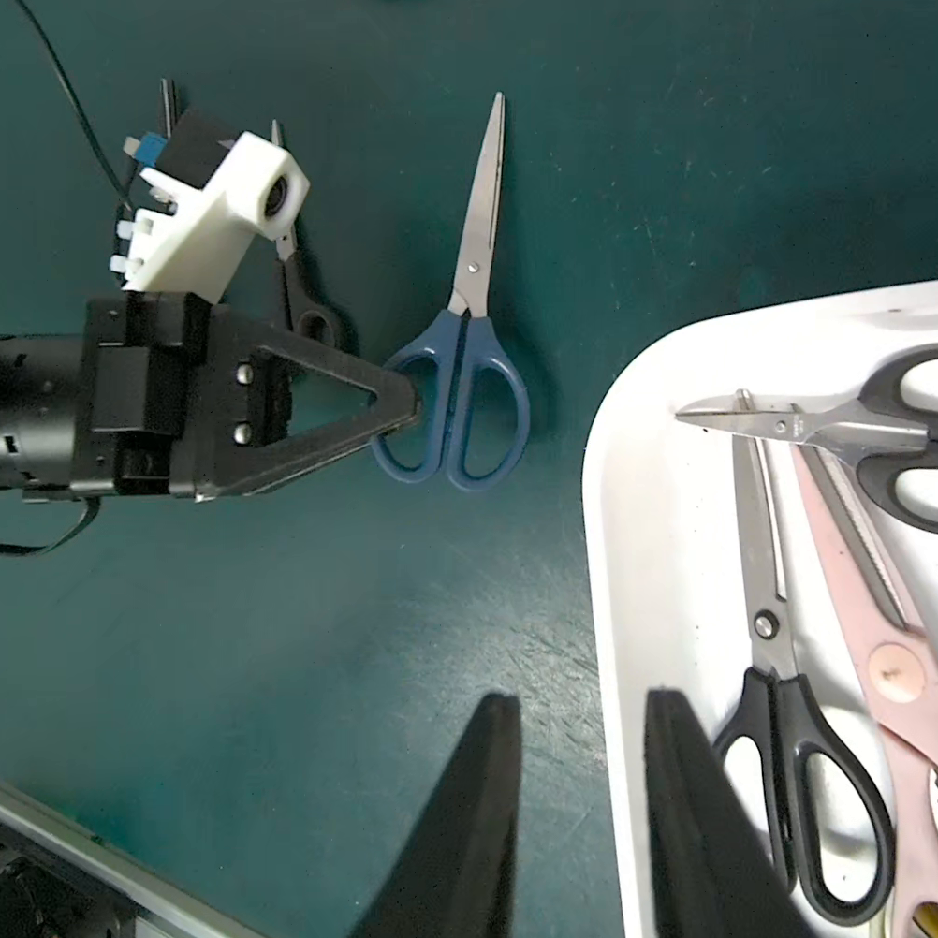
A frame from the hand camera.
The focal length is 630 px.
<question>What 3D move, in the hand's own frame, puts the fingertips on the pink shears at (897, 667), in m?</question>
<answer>0.109 right; 0.079 down; 0.082 forward</answer>
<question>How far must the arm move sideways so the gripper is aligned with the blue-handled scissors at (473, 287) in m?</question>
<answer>0.039 left</answer>
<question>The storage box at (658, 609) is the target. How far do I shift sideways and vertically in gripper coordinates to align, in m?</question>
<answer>0.038 right; 0.089 down</answer>
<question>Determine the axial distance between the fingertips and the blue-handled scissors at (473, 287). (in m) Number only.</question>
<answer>0.213</answer>
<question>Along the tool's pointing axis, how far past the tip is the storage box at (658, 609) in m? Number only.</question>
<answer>0.114</answer>
